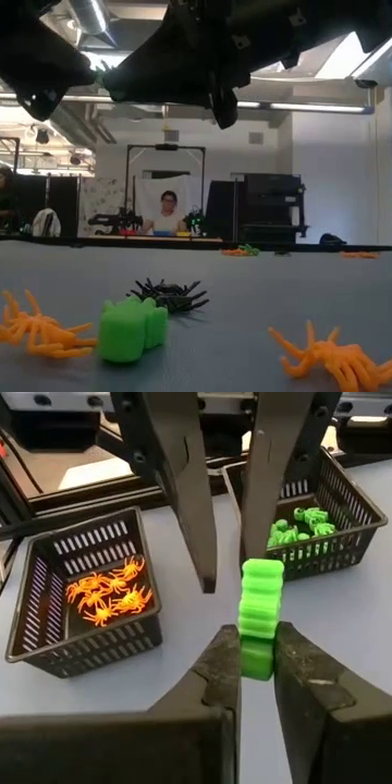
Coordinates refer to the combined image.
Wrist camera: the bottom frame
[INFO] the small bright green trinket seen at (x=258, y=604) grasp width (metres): 0.01
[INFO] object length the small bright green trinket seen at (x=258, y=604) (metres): 0.03
